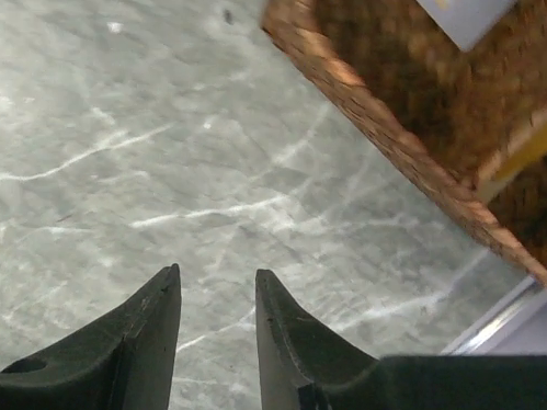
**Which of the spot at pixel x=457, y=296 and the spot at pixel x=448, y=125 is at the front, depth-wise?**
The spot at pixel x=448, y=125.

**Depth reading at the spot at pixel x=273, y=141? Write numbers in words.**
Twenty-four centimetres.

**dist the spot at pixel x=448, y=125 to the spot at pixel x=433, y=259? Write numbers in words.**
Nine centimetres.

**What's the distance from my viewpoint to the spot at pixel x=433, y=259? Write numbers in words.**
Twenty-seven centimetres.

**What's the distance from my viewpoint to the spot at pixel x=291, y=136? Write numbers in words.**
Twenty-four centimetres.

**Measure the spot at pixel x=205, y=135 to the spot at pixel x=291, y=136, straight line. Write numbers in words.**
Four centimetres.

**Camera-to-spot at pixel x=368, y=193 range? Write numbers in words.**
Twenty-six centimetres.

